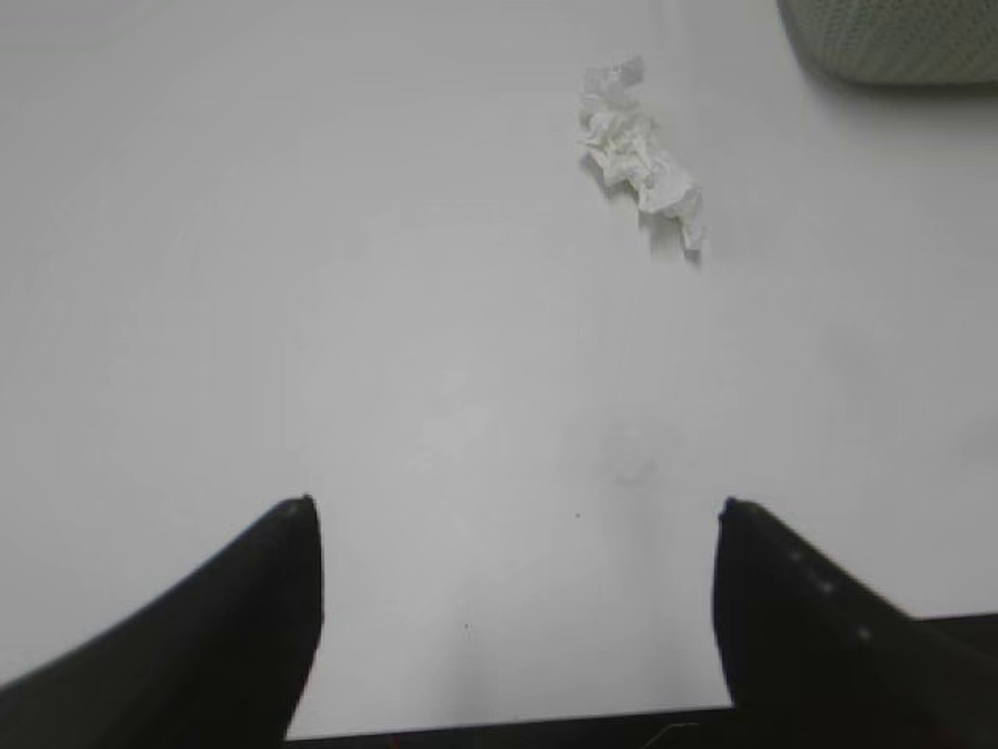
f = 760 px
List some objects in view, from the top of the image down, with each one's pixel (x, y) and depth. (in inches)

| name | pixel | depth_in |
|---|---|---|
| gray woven basket | [863, 41] | 12.7 |
| crumpled white tissue | [621, 136] | 13.8 |

